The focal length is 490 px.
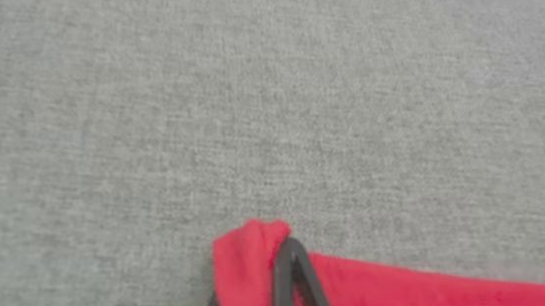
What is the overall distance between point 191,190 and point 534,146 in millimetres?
100

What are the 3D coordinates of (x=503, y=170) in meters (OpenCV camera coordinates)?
(0.064, 0.005, 0.133)

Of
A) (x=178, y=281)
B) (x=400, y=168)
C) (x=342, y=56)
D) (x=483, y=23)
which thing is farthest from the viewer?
(x=483, y=23)

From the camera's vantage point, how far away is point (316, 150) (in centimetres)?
12.8

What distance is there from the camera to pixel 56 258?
99 millimetres

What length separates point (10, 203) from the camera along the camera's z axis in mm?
106

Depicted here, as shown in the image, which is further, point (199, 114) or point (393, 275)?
point (199, 114)

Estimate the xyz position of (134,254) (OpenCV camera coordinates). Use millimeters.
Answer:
(-30, 21, 102)

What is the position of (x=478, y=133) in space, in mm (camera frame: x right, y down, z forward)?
(60, -6, 142)

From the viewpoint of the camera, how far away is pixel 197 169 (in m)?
0.12

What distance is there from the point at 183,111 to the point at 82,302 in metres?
0.06

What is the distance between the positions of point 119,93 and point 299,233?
0.06m

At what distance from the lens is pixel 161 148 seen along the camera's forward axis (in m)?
0.12

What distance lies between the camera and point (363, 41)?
16.0cm

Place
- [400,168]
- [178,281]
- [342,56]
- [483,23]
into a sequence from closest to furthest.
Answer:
1. [178,281]
2. [400,168]
3. [342,56]
4. [483,23]

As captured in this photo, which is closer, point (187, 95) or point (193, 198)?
point (193, 198)

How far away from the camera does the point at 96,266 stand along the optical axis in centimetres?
10.0

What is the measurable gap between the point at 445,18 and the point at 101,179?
13.1 cm

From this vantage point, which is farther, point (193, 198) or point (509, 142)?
point (509, 142)

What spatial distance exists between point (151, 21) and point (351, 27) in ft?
0.21

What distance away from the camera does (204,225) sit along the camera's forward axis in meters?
0.11

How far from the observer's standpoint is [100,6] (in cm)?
15.1

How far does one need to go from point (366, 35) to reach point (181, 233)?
9.4 cm
